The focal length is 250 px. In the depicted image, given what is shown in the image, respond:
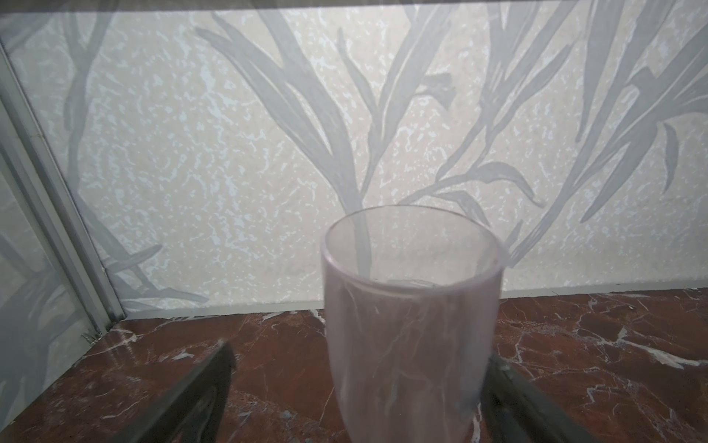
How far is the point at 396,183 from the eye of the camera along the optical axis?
34.4cm

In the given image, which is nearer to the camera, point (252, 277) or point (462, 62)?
point (462, 62)

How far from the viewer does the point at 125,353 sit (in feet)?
1.005

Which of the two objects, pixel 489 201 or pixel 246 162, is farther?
pixel 489 201

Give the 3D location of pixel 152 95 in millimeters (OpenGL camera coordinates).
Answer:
(-239, 140, -295)

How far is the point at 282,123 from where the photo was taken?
312 mm

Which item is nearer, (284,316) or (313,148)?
(313,148)

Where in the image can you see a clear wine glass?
(411, 306)

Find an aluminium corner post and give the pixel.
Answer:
[57,214]

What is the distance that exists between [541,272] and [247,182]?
0.469 meters

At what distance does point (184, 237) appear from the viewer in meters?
0.360

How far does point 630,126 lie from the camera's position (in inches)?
12.87

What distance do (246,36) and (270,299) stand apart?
336 mm

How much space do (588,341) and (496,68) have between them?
32.0cm

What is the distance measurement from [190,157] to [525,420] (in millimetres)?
384

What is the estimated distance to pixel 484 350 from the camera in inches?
3.86

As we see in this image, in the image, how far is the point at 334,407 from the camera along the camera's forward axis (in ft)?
0.785

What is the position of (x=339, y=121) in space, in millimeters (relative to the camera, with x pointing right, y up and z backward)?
(-17, 117, -314)

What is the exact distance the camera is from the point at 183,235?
0.358m
